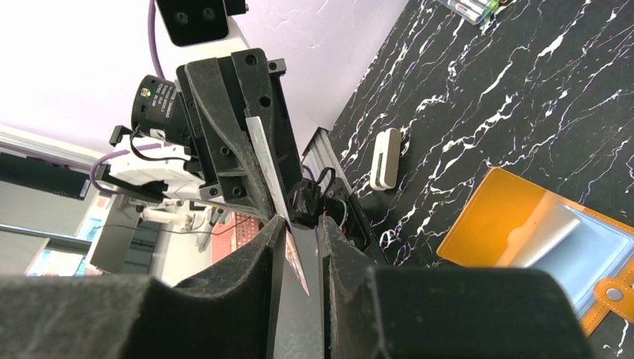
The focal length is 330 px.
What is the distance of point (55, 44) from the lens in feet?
2.016

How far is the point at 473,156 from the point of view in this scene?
0.417 m

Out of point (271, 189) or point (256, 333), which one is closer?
point (256, 333)

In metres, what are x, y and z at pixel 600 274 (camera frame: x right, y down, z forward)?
(0.230, 0.074, 0.260)

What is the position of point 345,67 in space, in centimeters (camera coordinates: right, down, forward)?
(6.7, -27.5, 77.4)

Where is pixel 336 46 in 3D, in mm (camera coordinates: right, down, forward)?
(42, -311, 739)

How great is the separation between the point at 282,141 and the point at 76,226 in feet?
10.979

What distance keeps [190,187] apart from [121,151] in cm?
11.4

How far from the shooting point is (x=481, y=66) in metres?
0.448

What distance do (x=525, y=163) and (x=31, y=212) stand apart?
3.531 meters

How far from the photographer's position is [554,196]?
0.302 metres

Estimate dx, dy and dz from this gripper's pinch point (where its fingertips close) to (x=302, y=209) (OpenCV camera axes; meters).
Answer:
(-0.017, 0.027, 0.393)

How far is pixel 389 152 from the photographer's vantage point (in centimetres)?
53.6

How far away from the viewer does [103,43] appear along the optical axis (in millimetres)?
630

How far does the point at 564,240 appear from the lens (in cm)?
28.9

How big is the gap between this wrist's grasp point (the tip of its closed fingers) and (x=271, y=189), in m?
0.037

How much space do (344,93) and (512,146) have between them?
1.582 feet

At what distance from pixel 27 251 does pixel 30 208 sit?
373 mm

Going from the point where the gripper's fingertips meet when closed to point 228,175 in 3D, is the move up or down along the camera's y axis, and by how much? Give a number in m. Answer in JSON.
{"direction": "up", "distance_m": 0.023}

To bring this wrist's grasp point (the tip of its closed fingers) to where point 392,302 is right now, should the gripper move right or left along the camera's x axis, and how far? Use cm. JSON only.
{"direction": "right", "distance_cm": 1.6}

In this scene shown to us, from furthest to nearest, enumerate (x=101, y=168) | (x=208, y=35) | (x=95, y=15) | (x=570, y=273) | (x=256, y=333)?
1. (x=95, y=15)
2. (x=101, y=168)
3. (x=570, y=273)
4. (x=208, y=35)
5. (x=256, y=333)

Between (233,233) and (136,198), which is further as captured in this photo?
(233,233)

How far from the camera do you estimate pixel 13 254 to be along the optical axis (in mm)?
2522

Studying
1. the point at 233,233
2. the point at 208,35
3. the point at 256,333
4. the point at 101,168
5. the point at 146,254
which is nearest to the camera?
the point at 256,333

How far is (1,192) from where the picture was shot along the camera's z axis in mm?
2645

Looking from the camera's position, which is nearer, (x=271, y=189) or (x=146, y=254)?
(x=271, y=189)
